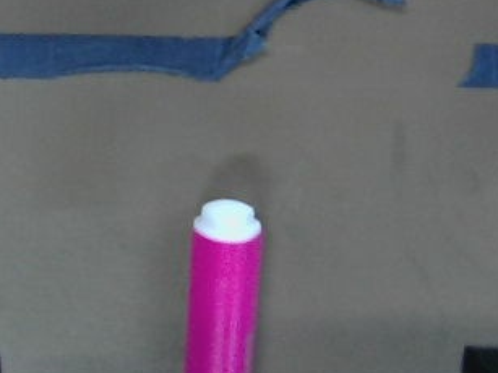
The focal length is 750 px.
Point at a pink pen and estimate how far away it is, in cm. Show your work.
Location: (227, 231)
Edge pixels: (187, 341), (252, 345)
Size in pixels = sqrt((252 - 187)**2 + (345 - 341)**2) = 65 px
True size ~ 1.5 cm
Distance = focal length * true size / size in pixels = 750 * 1.5 / 65 = 17.3 cm
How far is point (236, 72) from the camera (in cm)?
17.1
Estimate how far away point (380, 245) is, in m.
0.179
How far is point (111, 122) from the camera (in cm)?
17.1
